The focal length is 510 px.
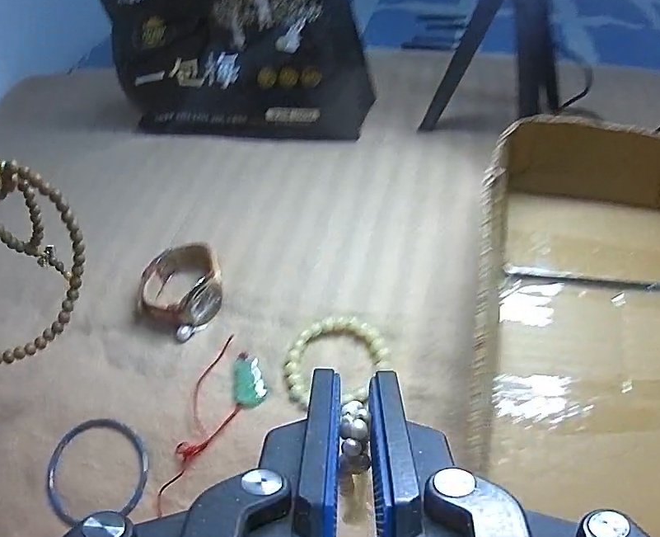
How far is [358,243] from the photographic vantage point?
347 mm

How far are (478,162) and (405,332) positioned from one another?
6.59 inches

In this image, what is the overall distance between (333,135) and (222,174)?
0.330 feet

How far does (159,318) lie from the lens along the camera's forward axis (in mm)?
320

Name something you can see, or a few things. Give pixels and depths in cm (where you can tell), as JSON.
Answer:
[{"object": "cream bead bracelet", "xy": [337, 359]}, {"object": "wristwatch", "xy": [182, 293], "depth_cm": 34.1}, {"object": "thin metal bangle", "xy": [100, 470]}, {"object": "red cord", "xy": [250, 379]}]

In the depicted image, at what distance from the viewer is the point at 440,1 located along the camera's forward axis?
639 millimetres

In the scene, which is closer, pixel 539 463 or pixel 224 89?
pixel 539 463

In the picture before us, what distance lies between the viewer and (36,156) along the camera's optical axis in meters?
0.488

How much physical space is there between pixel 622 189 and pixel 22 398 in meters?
0.451

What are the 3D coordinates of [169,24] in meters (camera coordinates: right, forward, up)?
(-0.146, 0.403, 0.218)

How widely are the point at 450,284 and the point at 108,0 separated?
38.7 centimetres

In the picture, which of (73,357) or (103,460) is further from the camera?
(73,357)

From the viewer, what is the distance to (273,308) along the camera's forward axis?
32.1 centimetres

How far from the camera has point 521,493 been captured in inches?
8.49

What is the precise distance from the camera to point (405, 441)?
0.310 feet

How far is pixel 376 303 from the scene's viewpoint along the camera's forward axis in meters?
0.312

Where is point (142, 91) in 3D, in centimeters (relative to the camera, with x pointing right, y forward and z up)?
(-18.5, 45.0, 17.0)

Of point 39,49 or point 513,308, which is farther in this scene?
point 39,49
